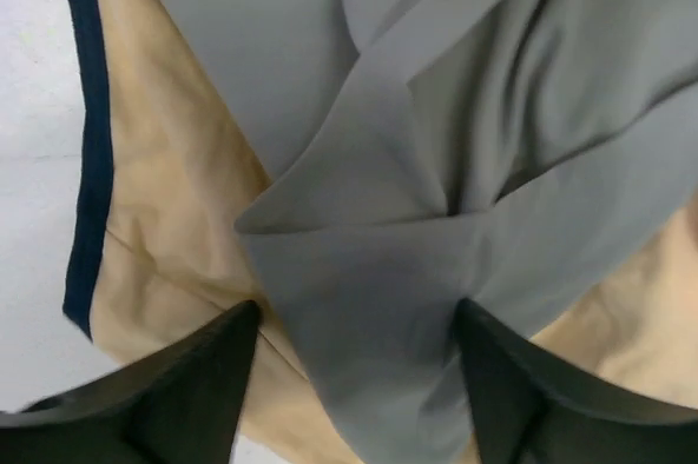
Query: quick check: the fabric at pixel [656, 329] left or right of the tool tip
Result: right
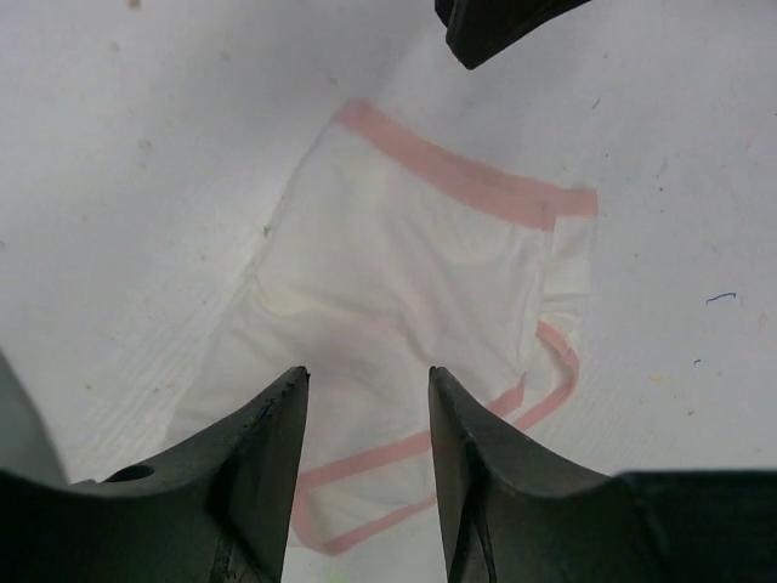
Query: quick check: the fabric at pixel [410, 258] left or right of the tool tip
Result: right
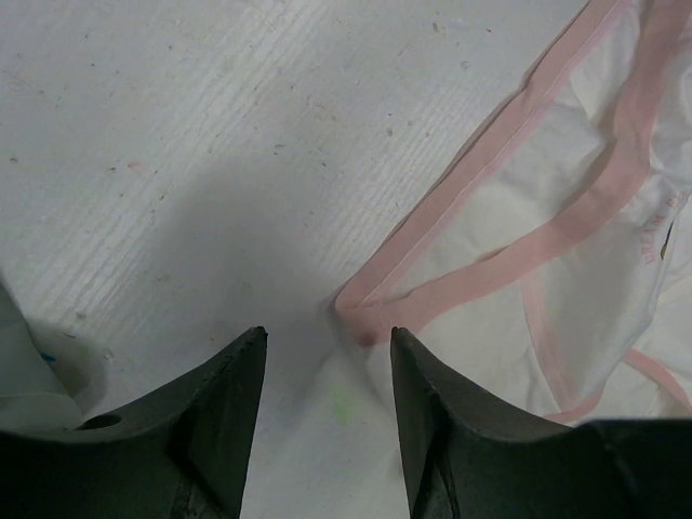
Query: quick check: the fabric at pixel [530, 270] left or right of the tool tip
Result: right
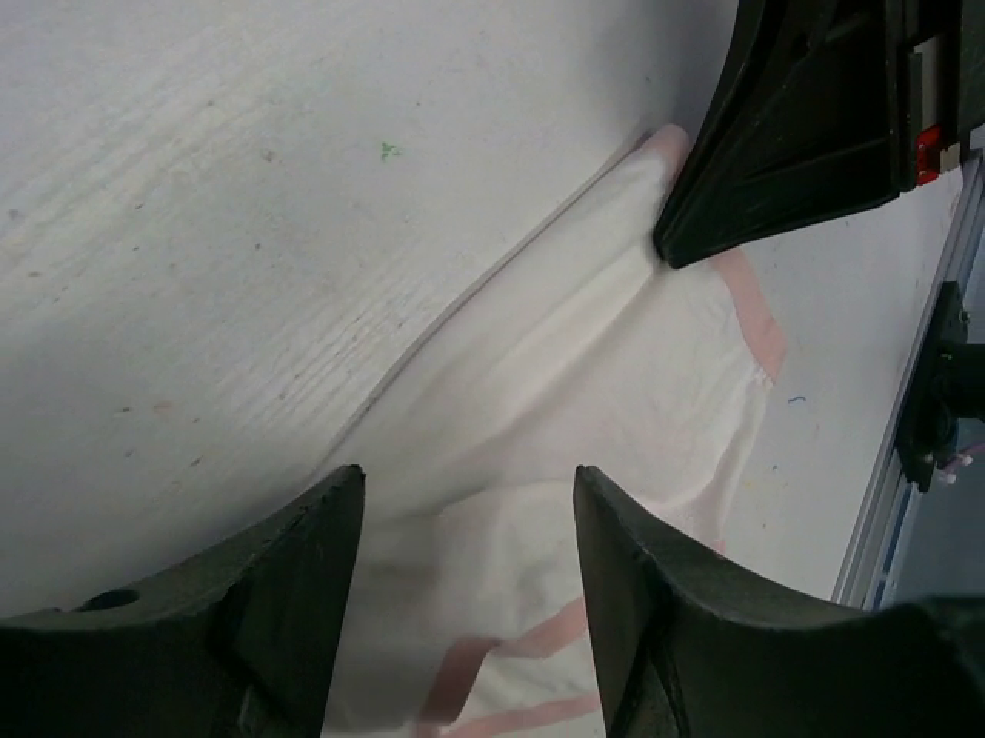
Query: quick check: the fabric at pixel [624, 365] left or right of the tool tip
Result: right
